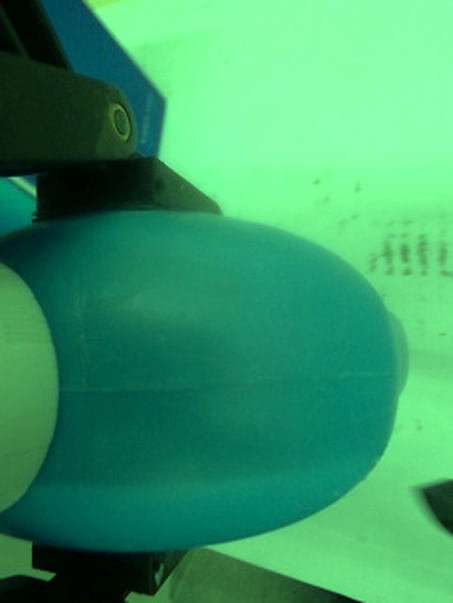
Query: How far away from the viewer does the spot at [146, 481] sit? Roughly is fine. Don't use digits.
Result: six centimetres
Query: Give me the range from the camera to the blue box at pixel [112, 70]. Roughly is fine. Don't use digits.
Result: thirty-two centimetres
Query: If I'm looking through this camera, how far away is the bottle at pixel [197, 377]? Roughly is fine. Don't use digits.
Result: six centimetres
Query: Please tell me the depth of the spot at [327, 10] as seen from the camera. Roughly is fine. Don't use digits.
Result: thirty-four centimetres
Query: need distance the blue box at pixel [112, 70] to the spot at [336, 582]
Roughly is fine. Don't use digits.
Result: forty-one centimetres
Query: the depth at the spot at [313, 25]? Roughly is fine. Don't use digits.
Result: thirty-four centimetres
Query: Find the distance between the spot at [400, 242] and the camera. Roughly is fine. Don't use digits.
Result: twenty-nine centimetres
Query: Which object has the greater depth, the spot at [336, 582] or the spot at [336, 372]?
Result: the spot at [336, 582]
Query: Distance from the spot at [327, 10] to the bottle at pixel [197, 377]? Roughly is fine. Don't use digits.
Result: thirty-eight centimetres
